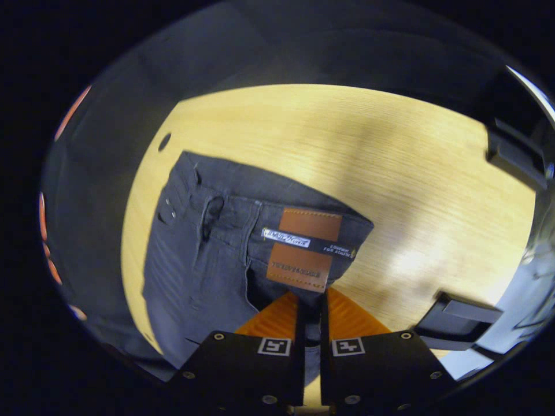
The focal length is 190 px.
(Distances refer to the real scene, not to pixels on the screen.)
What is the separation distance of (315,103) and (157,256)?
0.351 metres

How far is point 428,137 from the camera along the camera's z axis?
12.2cm

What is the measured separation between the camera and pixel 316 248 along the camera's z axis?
0.119 meters

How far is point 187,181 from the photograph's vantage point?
0.822ft

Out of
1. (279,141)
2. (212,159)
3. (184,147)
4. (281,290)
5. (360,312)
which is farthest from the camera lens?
(184,147)

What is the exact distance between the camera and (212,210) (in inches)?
7.26

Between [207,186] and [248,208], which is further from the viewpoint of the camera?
[207,186]

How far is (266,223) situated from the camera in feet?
0.477

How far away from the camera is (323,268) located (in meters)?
0.113

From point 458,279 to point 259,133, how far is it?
0.277 metres

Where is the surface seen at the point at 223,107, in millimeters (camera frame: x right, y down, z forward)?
(-108, -207, 285)

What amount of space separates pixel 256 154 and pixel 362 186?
12.8 cm

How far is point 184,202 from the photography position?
23.8cm

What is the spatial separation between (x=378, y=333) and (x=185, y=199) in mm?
265

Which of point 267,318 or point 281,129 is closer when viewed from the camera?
point 267,318

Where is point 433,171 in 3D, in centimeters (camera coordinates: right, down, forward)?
(13.3, -3.9, 11.6)

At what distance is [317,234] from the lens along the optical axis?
0.121m

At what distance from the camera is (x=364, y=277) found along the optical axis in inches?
5.04

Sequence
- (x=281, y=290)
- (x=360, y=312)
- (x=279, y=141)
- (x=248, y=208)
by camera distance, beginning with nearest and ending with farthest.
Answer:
(x=360, y=312), (x=281, y=290), (x=248, y=208), (x=279, y=141)

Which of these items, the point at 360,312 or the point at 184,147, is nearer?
the point at 360,312

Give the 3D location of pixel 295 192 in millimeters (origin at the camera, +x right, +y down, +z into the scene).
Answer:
(16, -16, 165)

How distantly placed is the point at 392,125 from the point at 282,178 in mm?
129

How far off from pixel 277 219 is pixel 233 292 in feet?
0.309
